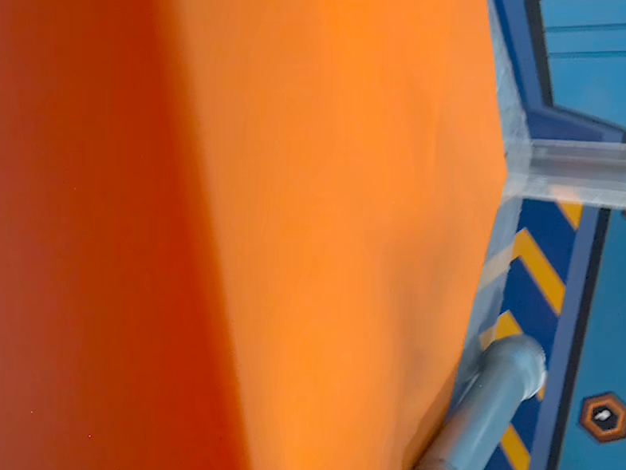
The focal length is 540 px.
Which is farther away in this picture, pixel column 435, row 440 or pixel column 583, row 207? Pixel column 583, row 207 lies farther out.
Compute the depth of pixel column 560, row 283 in camera coordinates. The camera is 55.5 centimetres from pixel column 560, row 283.
In this picture, how far from the camera is the microphone at column 474, row 431? The camera is 34.5 centimetres from the microphone at column 474, row 431.
